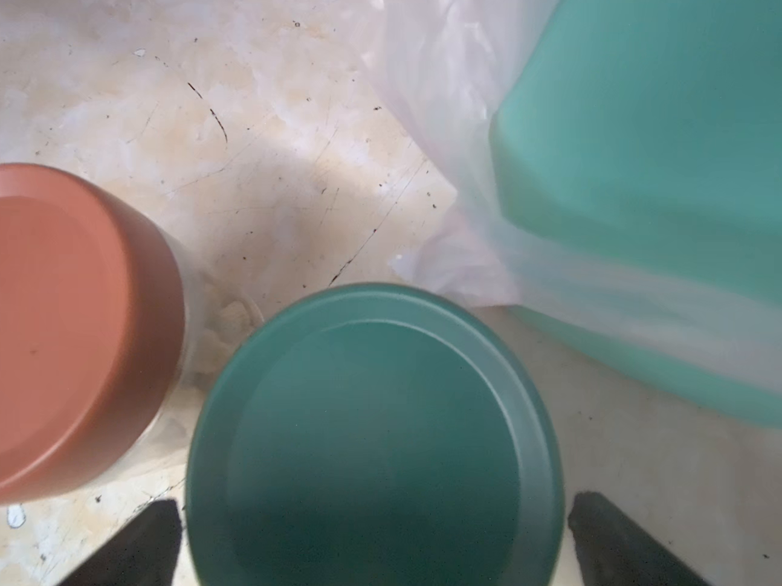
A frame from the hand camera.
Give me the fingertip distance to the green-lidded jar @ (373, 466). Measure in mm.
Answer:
19 mm
